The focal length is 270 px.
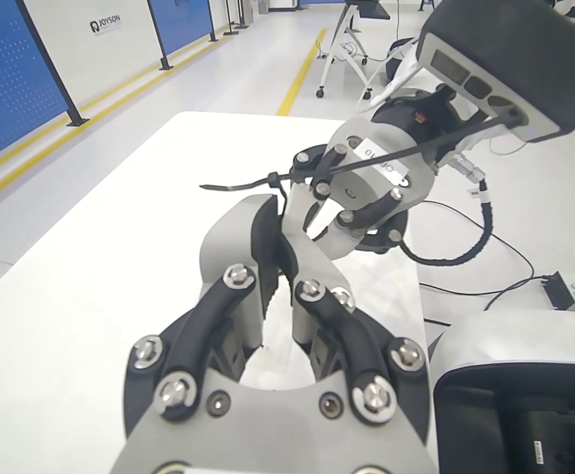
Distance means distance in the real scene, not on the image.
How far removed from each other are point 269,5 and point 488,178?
533.4 cm

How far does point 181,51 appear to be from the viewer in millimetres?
3422

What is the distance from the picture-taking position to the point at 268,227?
0.390 feet

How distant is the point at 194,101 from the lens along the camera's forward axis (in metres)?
2.367

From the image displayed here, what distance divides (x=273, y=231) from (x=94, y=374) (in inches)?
12.22

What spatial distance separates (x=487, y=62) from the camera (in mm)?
91

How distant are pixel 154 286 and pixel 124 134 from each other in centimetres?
214.6

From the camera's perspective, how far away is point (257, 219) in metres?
0.110

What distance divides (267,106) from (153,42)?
5.709 ft

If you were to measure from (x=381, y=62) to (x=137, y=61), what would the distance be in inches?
101.82

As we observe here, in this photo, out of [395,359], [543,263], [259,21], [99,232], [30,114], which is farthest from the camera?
[259,21]

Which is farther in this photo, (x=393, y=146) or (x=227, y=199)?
(x=227, y=199)

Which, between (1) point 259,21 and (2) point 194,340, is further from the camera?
(1) point 259,21

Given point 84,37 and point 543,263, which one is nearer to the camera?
point 543,263

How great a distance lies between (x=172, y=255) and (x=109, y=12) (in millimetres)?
3029

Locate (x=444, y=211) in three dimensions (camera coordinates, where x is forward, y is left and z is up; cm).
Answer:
(135.2, -77.3, 12.7)

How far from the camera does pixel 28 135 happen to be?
70.39 inches

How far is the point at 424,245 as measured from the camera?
120.7 cm

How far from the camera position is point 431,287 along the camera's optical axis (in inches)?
42.35

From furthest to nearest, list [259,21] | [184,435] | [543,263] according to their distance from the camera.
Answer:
1. [259,21]
2. [543,263]
3. [184,435]

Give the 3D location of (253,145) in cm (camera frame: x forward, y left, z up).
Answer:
(60.3, 7.7, 20.9)

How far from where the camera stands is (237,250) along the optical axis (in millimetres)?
101

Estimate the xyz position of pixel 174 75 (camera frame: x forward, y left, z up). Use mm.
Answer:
(2874, 1310, 1869)
